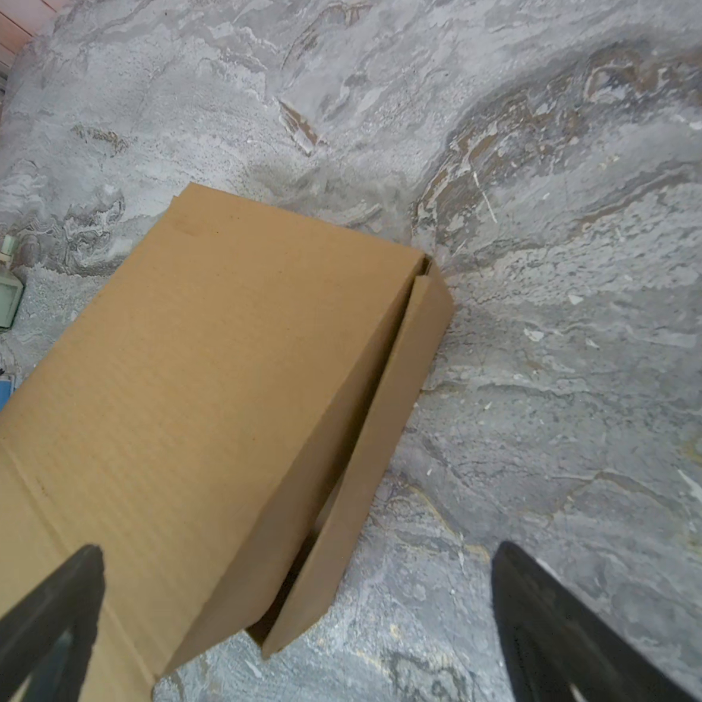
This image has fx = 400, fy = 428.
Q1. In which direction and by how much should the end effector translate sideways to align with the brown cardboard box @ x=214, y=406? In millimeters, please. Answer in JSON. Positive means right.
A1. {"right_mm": -28}

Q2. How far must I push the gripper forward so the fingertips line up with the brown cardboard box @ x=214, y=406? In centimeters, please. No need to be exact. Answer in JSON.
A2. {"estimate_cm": 6}

